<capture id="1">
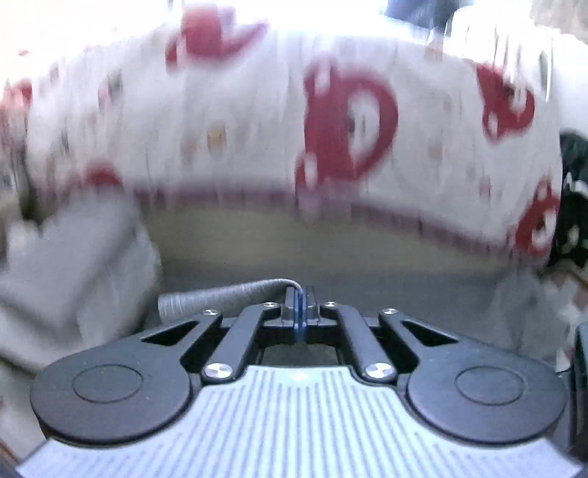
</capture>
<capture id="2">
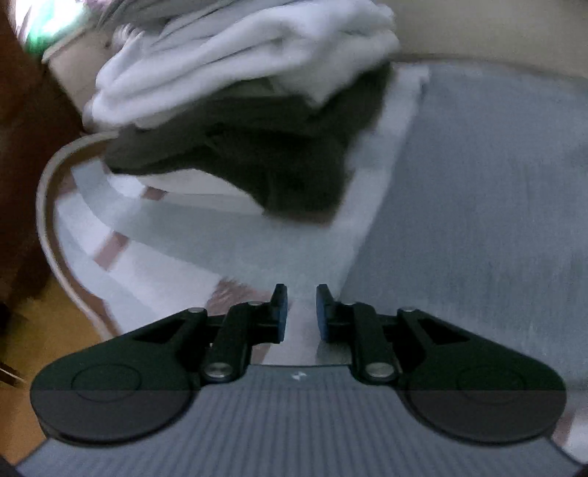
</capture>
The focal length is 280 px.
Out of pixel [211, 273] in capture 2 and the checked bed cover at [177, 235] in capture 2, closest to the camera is pixel [211, 273] in capture 2.
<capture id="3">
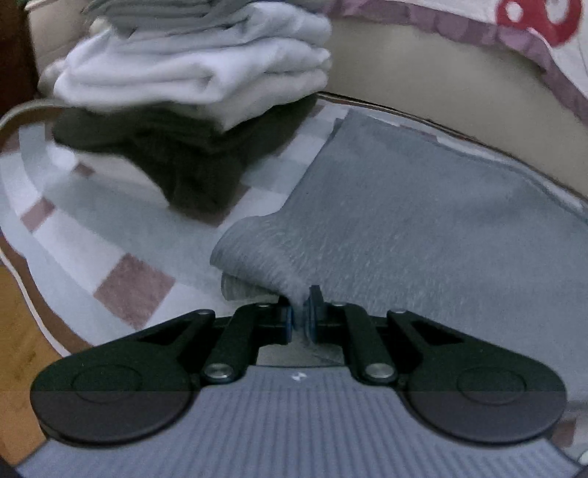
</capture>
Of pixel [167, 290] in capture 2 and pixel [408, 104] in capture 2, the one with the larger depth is pixel [408, 104] in capture 2.
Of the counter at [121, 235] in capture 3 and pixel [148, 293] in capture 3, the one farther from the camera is the counter at [121, 235] in capture 3.
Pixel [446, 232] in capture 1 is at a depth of 53.2 cm.
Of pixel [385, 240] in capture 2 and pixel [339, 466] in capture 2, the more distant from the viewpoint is pixel [385, 240] in capture 2.
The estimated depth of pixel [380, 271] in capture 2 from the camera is 16.7 cm.
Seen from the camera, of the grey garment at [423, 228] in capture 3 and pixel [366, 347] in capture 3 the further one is the grey garment at [423, 228] in capture 3.
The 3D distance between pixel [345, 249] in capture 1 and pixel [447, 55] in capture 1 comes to 45.8 cm.
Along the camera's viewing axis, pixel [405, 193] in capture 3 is 27.6 cm out.
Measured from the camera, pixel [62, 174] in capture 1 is 49.9 cm away.
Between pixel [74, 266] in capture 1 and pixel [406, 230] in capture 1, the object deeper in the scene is pixel [406, 230] in capture 1.
